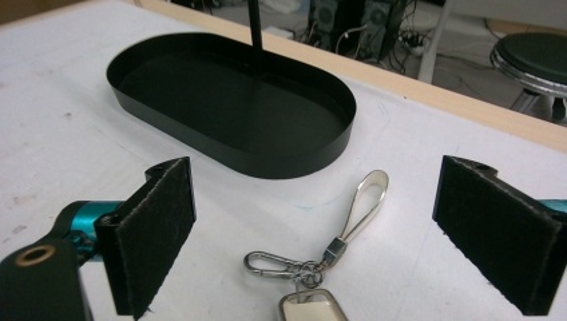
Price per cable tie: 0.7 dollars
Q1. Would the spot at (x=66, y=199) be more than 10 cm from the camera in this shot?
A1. Yes

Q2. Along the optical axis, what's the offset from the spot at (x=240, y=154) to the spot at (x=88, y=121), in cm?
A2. About 6.1 cm

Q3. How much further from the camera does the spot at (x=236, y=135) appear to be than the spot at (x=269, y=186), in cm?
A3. About 4.1 cm

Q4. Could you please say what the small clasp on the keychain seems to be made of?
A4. It seems to be metal.

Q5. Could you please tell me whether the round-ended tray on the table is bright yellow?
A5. No, the tray is black.

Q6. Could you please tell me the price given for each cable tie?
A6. Each cable tie is priced at 0.7 dollars.

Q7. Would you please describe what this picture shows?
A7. A robot gripper's two dark jaws are above a white tabletop holding a keychain and a black tray with rounded ends, with a stool and some cables in the background.

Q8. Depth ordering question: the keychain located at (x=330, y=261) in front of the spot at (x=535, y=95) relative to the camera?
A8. Yes

